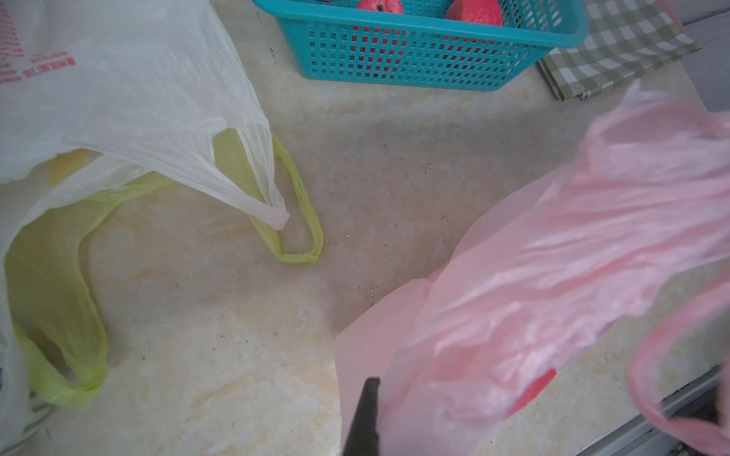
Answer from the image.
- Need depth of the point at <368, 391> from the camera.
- 0.083 metres.
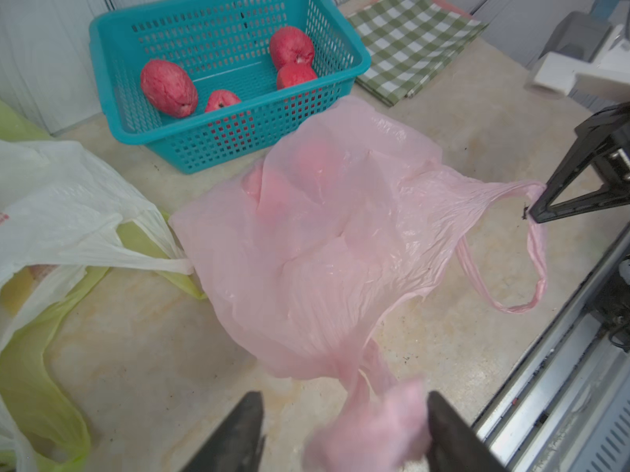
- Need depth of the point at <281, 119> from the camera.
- 0.404 metres.
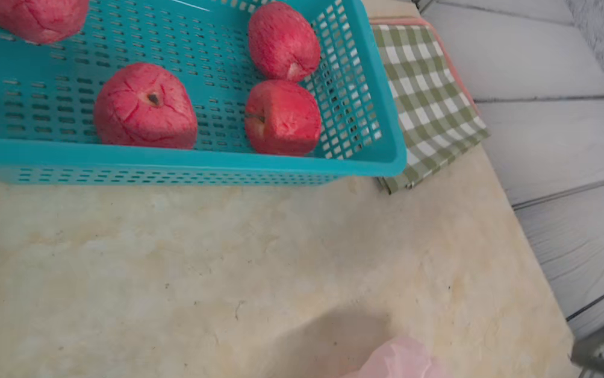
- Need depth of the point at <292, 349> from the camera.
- 0.370 metres.
